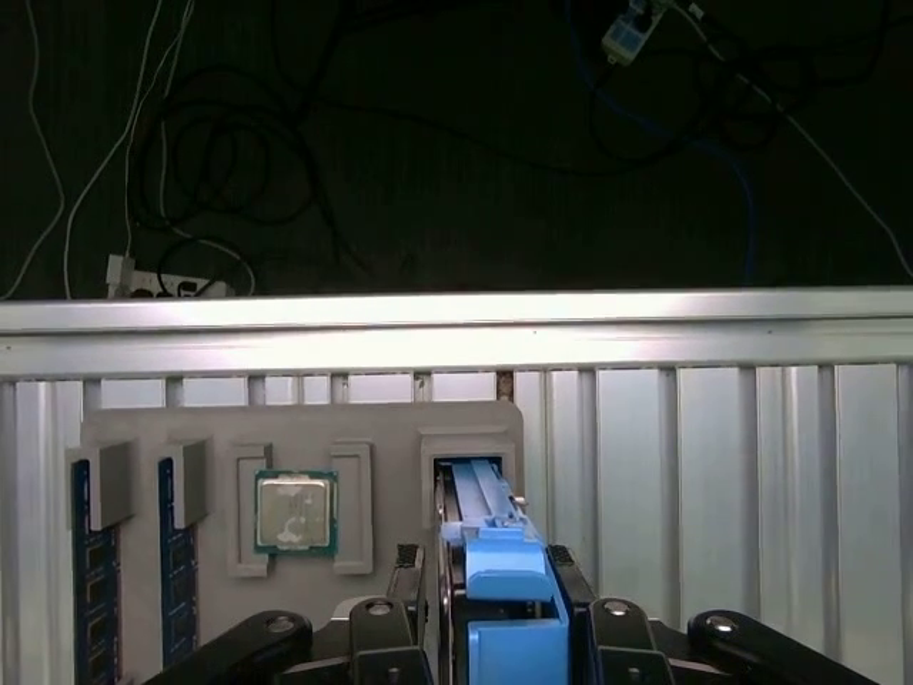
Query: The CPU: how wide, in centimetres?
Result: A gripper closing on the CPU needs an opening of about 3.6 cm.
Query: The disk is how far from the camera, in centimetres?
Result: The disk lies at roughly 17.8 cm from the camera.
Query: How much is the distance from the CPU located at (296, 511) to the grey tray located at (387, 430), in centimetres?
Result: The distance of the CPU from the grey tray is about 5.4 cm.
